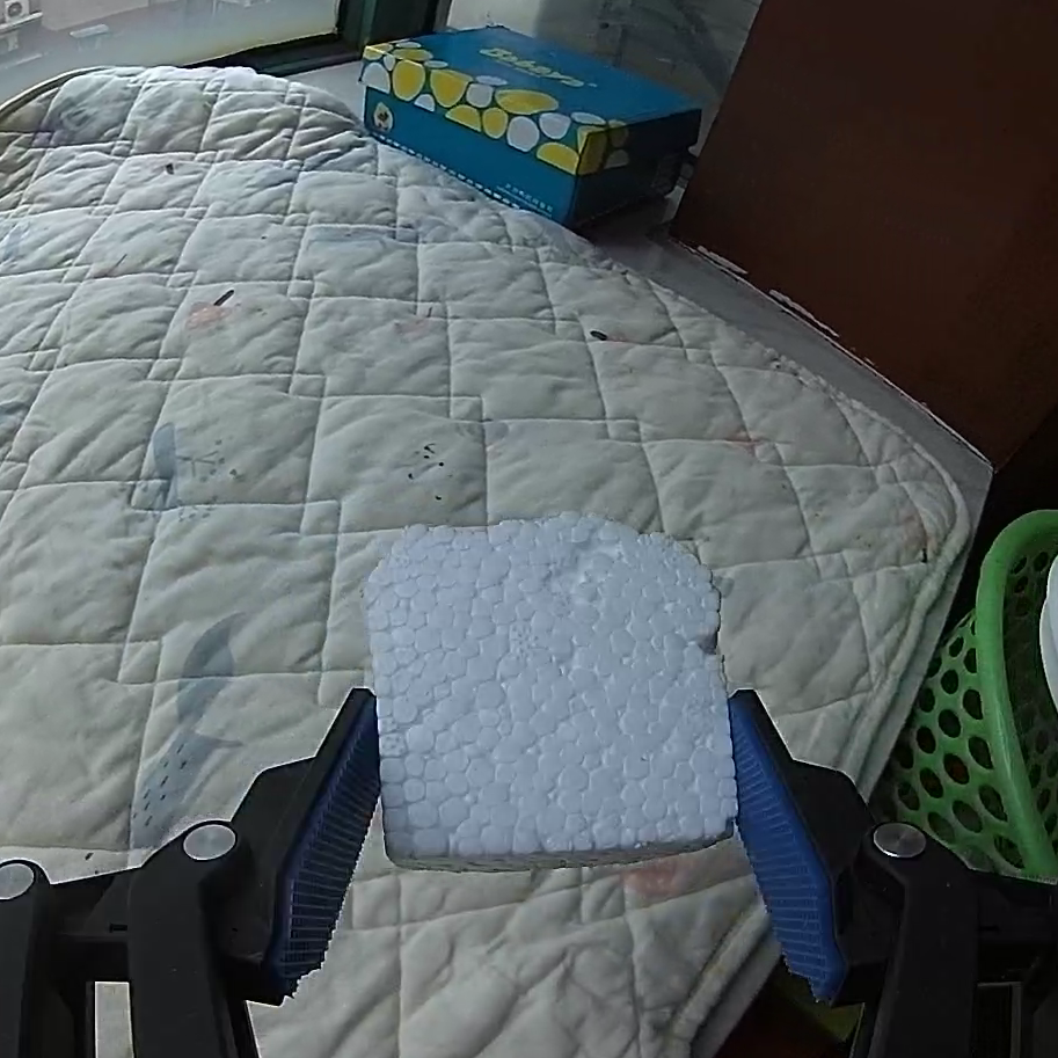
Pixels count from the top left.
Which of the two gets the smaller horizontal pixel coordinate, the white foam block at 549,700 or the brown wooden panel at 1012,144?
Answer: The white foam block
Suppose this photo were printed on window glass so it reads correctly from indoors. Seen from indoors, is the brown wooden panel at 1012,144 to the left or right of the white foam block at 549,700?
Answer: Right
Sweeping upward from the bottom border of the picture, would the white foam block at 549,700 be reached before the brown wooden panel at 1012,144?
Answer: Yes
Compared with the brown wooden panel at 1012,144, does the white foam block at 549,700 have more room between it and the photo's top edge?
Answer: Yes
